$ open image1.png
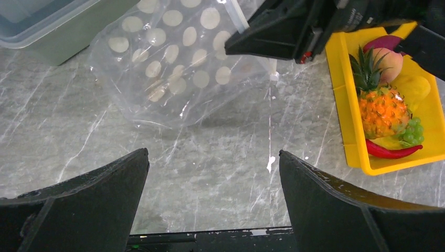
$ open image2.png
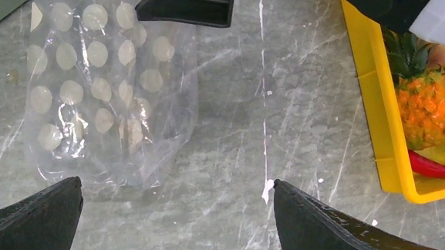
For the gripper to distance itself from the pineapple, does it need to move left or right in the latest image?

Left

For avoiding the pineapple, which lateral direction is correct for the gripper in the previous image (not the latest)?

Left

